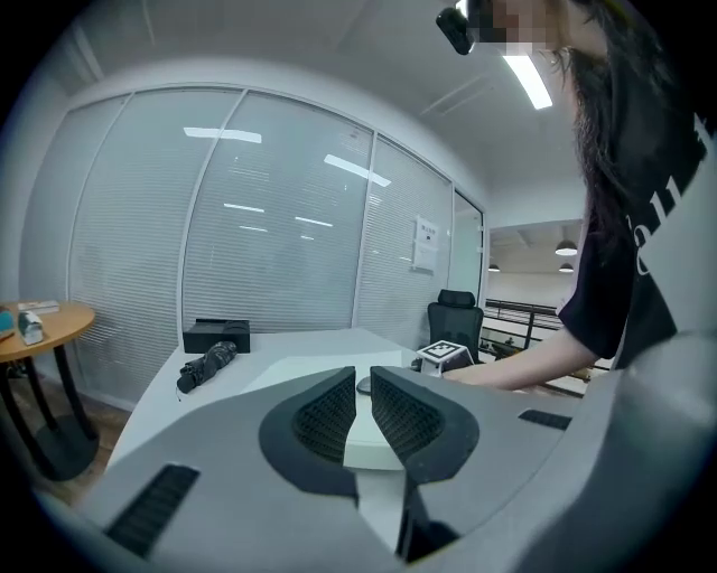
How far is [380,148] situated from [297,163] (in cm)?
72.6

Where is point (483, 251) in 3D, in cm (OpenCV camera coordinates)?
(175.8, -49.5, 205.0)

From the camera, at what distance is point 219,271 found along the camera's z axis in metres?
0.748

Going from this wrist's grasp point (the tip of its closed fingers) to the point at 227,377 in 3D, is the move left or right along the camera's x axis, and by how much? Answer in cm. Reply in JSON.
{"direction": "left", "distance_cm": 37.9}

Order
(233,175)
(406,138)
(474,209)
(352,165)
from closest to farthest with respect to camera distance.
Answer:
(233,175), (352,165), (406,138), (474,209)

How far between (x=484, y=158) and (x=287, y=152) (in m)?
3.140

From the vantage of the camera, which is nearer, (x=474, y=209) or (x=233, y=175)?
(x=233, y=175)

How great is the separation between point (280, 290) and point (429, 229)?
1.340 meters

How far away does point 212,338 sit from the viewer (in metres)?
0.471

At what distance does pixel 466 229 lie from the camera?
1.845m

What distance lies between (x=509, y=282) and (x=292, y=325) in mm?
6821

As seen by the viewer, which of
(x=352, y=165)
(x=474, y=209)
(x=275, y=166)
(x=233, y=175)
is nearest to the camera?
(x=233, y=175)

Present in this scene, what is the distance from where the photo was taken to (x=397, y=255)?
4.251 ft

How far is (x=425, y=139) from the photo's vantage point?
1.390m

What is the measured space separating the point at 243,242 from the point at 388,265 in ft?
3.174

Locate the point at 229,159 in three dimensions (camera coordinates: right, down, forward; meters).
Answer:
(-0.748, -0.734, 0.695)

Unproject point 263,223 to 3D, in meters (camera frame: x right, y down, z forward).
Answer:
(-0.530, -0.353, 0.843)

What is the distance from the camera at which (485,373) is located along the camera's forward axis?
0.193m

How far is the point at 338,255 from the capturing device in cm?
107.1

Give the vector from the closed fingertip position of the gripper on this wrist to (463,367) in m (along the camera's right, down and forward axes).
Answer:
(0.165, 0.082, 0.129)

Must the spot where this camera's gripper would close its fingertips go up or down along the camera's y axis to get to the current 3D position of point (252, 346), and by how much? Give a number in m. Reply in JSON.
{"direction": "down", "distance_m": 0.197}

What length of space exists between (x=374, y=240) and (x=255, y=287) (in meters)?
0.832

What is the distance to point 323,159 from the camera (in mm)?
961

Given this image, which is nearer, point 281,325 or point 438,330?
point 281,325

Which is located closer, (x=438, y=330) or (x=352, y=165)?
(x=352, y=165)

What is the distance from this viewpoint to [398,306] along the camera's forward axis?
1.337 m

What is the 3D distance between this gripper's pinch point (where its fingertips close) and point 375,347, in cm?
74.0
